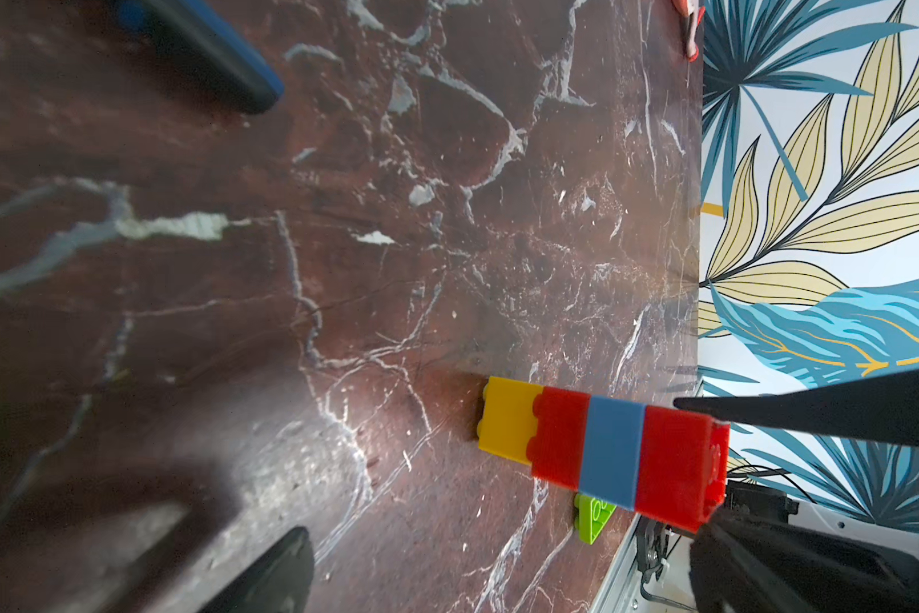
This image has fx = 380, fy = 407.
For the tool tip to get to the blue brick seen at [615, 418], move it 3.8 cm right, 0.2 cm up and 4.1 cm forward.
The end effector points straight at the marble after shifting 6.8 cm left and 4.7 cm up.
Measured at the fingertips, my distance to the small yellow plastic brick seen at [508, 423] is 7.3 cm.
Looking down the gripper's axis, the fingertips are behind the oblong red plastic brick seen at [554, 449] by 4.6 cm.
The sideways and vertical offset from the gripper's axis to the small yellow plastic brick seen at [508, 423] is 0.3 cm right and 2.4 cm down.
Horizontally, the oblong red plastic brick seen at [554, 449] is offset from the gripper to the right.
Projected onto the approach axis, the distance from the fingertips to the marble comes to 3.1 cm.
